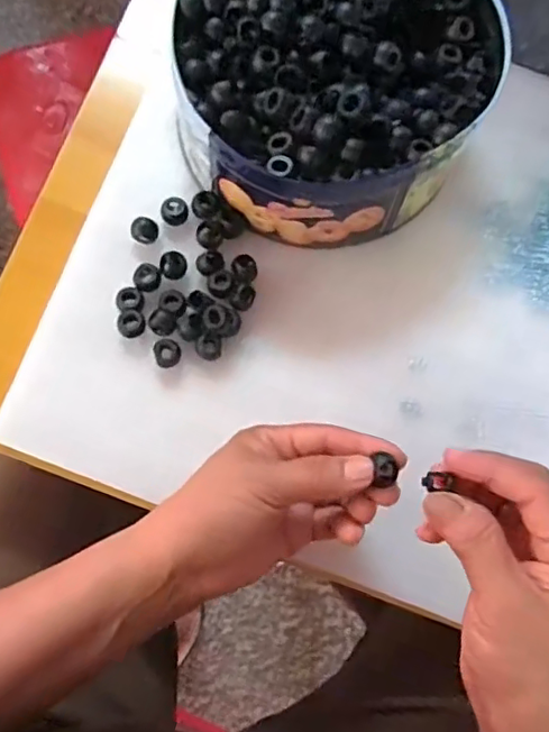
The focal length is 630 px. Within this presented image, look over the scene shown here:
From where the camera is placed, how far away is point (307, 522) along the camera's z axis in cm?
34.3

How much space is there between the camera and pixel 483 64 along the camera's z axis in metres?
0.413

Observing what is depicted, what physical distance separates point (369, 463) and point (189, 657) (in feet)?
2.029

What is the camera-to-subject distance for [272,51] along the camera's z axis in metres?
0.382

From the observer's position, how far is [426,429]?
405 millimetres

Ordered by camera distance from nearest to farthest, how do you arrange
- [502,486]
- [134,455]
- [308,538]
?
1. [502,486]
2. [308,538]
3. [134,455]

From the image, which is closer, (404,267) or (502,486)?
(502,486)

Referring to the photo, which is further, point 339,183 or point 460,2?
point 460,2

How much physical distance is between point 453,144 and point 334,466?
0.650 feet

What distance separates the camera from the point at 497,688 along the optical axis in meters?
0.265

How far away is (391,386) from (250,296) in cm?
10.6

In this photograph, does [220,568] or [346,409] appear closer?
[220,568]

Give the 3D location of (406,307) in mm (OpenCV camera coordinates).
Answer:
(85, -36, 423)

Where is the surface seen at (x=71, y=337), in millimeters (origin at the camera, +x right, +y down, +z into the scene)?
(-129, -17, 400)

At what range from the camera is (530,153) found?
45.6cm

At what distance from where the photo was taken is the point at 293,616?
2.775 ft

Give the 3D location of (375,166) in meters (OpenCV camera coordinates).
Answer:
(0.055, -0.108, 0.369)

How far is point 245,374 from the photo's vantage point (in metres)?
0.403

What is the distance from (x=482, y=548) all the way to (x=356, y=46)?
293 mm

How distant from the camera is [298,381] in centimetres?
40.7

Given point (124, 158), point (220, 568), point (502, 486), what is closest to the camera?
point (502, 486)

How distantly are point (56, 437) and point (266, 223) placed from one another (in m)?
0.188

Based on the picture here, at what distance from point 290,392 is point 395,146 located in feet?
0.502
